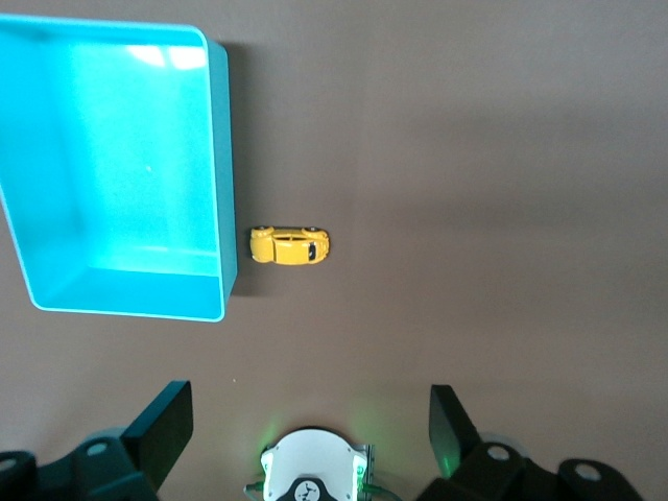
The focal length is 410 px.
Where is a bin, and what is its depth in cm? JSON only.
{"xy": [221, 188], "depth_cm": 44.1}
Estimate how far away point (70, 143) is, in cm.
50.9
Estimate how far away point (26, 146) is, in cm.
44.8
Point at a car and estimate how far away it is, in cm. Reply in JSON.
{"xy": [290, 245], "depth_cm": 52.4}
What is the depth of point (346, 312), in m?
0.598
